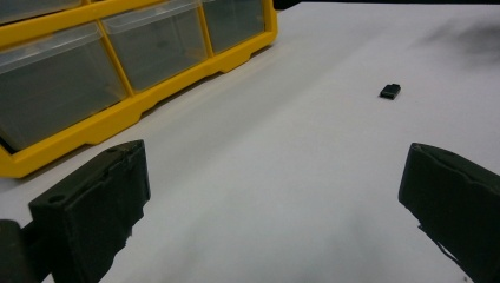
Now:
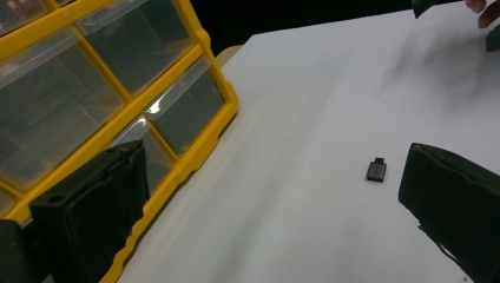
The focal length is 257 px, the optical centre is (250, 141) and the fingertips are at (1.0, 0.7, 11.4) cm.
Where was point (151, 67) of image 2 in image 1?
out of view
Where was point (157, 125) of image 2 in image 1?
[206, 9]
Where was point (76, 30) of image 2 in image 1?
out of view
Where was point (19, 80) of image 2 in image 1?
out of view
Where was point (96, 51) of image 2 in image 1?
out of view
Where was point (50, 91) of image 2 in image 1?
out of view
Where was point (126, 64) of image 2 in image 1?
out of view
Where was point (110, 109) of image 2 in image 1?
out of view
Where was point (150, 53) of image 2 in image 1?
out of view
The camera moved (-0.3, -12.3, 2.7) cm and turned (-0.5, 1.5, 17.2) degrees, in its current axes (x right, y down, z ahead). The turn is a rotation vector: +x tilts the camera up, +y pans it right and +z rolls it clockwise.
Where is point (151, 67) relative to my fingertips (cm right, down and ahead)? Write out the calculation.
In image 1: out of view, so can't triangulate
Depth by eye ≈ 28.1 cm
Right of the camera = (x − centre x) × depth / focal length = (151 − 250) × 28.1 / 257 = -10.8 cm
Down from the camera = (y − centre y) × depth / focal length = (67 − 141) × 28.1 / 257 = -8.1 cm
Offset = (right, down, depth) − fingertips = (-10.8, -8.1, 28.1) − (1.0, 0.7, 11.4) = (-11.8, -8.8, 16.7) cm
Between the fingers? no
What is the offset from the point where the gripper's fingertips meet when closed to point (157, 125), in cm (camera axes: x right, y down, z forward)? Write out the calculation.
In image 1: (206, 9)
Lens distortion: small
With the camera's turn undone = (206, 9) rotated by (0.5, -1.5, -17.2) degrees = (161, 25)
Shift in y = 25 − 125 = -100 px
Pixels from centre = 25 − 141 = -116 px
Depth = (focal length × move down − pixels from centre × move ahead) / shift = (257 × (-12.3) − (-116) × 2.7) / (-100) = (-3161.1 − (-313.2)) / (-100) = -2847.9 / (-100) = 28.5 cm
Right of the camera = (x − centre x) × depth / focal length = (157 − 250) × 28.5 / 257 = -10.3 cm
Down from the camera = (y − centre y) × depth / focal length = (125 − 141) × 28.5 / 257 = -1.8 cm
Offset = (right, down, depth) − fingertips = (-10.3, -1.8, 28.5) − (1.0, 0.7, 11.4) = (-11.3, -2.5, 17.1) cm
Between the fingers? no
